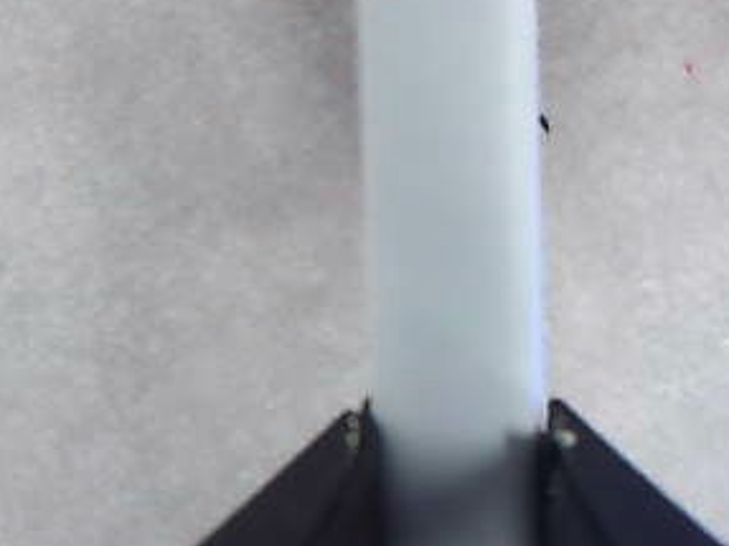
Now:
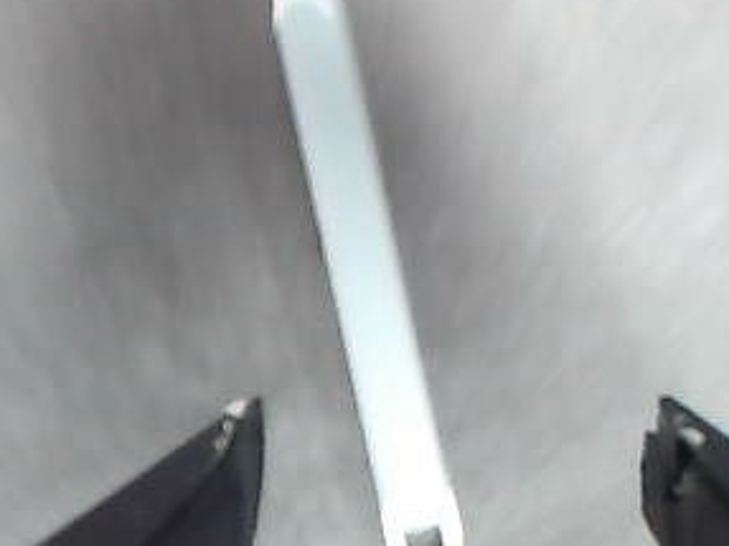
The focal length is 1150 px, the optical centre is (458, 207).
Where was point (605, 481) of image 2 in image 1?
out of view
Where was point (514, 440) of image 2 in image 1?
out of view
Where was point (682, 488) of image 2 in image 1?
on the gripper
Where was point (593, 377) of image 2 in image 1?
out of view
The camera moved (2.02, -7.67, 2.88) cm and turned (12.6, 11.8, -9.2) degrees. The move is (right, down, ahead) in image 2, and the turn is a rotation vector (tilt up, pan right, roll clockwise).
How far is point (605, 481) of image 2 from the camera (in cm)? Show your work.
Match in image 1: out of view, so can't triangulate
Estimated depth ≈ 32.0 cm
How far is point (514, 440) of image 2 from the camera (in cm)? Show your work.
Match in image 1: out of view, so can't triangulate
Estimated depth ≈ 31.9 cm
